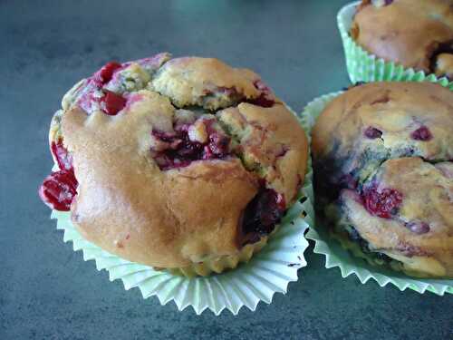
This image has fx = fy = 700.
The muffin at (x=175, y=162) has a depth from the camera of 20.7 cm.
The true width of the bright red berry at (x=59, y=189) is 1.2 cm.
The breadth of the muffin at (x=175, y=162) is about 7.6 cm.
